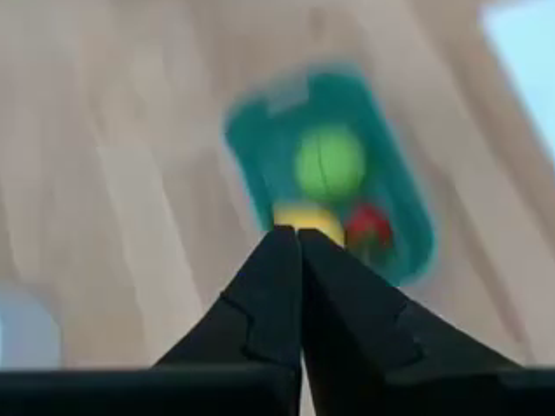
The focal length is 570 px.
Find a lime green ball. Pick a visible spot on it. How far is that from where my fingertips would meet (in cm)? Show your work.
Where the fingertips would meet: at (303, 258), depth ≈ 11.0 cm
Lime green ball: at (334, 152), depth ≈ 40.0 cm
Ahead = object depth - fingertip depth = 40.0 - 11.0 = 29.0 cm
Right of the fingertips ≈ 4.9 cm
Down from the fingertips ≈ -2.4 cm
Total distance = sqrt(ahead^2 + right^2 + down^2) = sqrt(29.0^2 + 4.9^2 + (-2.4)^2) = 29.5 cm
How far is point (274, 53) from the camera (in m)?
0.451
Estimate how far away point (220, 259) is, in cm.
41.3
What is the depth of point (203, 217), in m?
0.426
